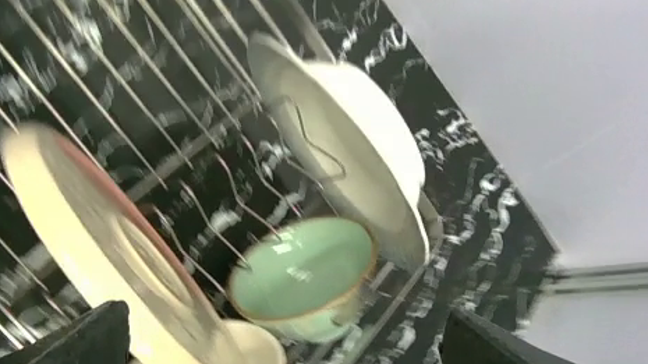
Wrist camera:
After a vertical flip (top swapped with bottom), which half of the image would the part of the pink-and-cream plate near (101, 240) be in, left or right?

left

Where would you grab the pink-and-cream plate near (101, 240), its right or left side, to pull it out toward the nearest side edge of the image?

left

